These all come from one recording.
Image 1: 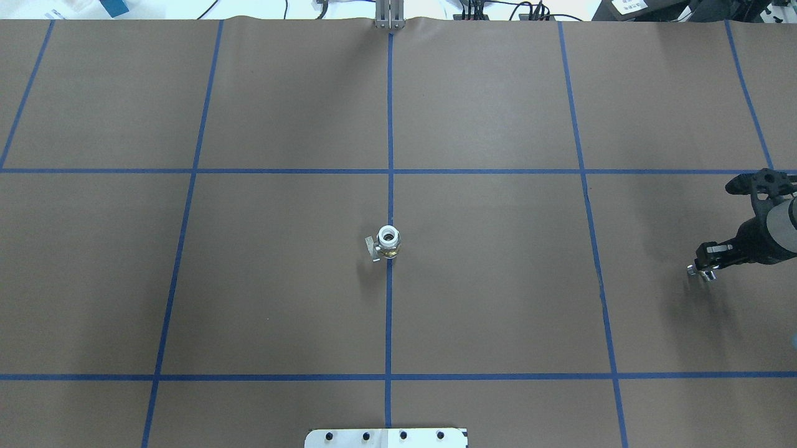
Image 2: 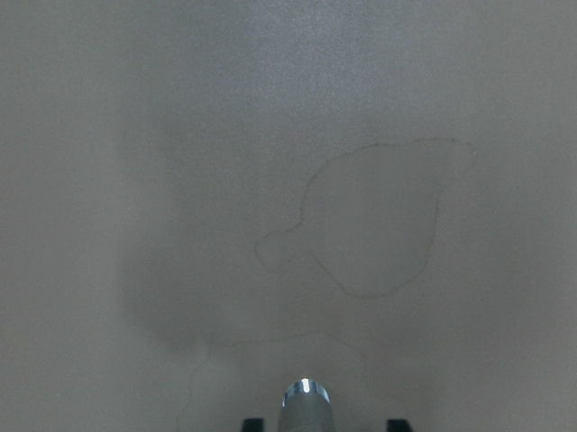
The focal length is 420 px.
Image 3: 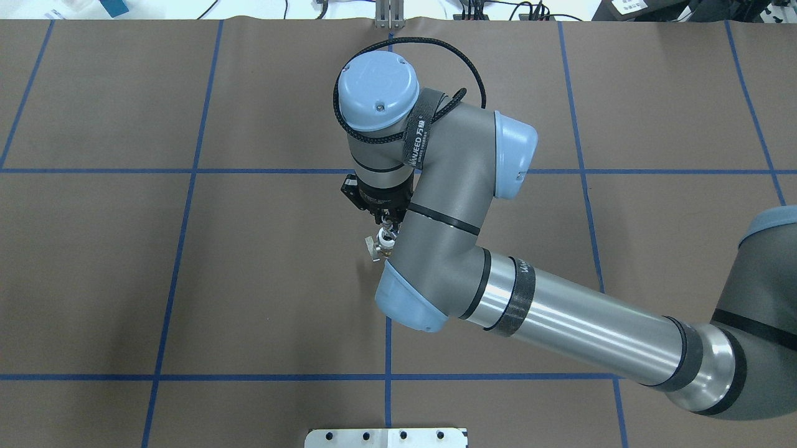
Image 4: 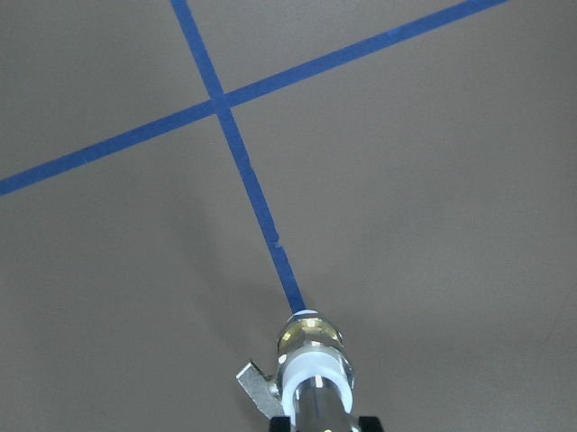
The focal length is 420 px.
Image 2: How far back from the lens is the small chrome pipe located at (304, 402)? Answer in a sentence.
In camera coordinates, the small chrome pipe located at (304, 402) has a depth of 179 mm.
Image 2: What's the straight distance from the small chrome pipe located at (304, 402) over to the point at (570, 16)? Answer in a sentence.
The distance separating the small chrome pipe located at (304, 402) and the point at (570, 16) is roughly 211 mm.
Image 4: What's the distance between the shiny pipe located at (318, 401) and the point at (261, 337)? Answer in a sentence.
The direct distance between the shiny pipe located at (318, 401) and the point at (261, 337) works out to 119 mm.
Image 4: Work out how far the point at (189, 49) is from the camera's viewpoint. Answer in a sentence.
Relative to the camera, the point at (189, 49) sits at a depth of 280 mm.
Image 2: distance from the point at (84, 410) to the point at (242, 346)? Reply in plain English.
Straight-line distance, the point at (84, 410) to the point at (242, 346): 79 mm.
